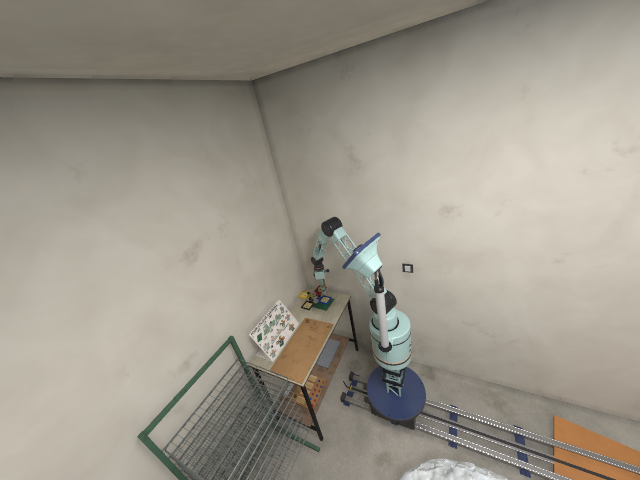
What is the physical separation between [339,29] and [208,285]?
161.4 cm

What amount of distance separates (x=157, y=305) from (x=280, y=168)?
139.5 centimetres

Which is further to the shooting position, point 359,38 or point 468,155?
point 468,155

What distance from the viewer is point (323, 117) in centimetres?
181.4

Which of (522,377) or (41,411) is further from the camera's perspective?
(522,377)

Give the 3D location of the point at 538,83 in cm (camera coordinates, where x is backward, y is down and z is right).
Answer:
(-125.9, -79.0, 110.3)

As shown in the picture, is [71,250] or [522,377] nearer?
[71,250]

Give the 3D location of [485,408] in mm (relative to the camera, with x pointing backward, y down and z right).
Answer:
(-2133, 1441, 1415)

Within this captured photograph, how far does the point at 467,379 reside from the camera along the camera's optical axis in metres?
2.368

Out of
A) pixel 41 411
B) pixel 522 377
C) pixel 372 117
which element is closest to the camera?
pixel 41 411

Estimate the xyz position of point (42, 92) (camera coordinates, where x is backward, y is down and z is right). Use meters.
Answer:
(-0.968, -0.572, -1.077)

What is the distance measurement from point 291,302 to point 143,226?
1569 mm

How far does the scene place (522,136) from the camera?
54.48 inches

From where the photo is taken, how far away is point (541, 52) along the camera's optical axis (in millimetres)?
1205

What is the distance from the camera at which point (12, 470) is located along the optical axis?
94.8 centimetres

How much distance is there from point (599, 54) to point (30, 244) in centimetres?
253.9

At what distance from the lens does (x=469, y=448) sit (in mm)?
1901

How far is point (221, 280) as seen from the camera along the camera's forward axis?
1.764 m

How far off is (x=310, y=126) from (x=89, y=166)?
1.343m

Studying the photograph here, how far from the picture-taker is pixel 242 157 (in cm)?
187.9

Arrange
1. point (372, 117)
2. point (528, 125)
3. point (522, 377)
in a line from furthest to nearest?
point (522, 377) → point (372, 117) → point (528, 125)

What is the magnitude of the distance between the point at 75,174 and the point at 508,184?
2.237m

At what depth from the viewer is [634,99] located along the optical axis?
1.150m
